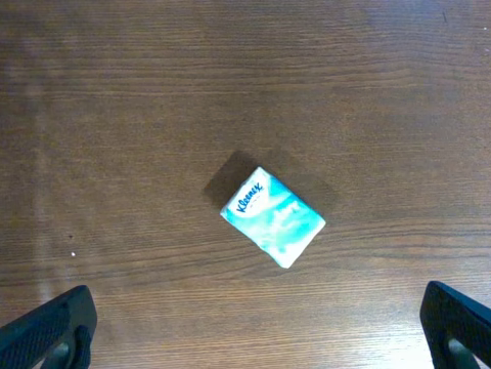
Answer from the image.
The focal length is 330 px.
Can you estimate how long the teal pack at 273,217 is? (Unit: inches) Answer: about 2.8 in
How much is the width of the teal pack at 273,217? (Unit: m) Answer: about 0.051 m
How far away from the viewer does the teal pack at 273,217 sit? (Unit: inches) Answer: about 10.7 in
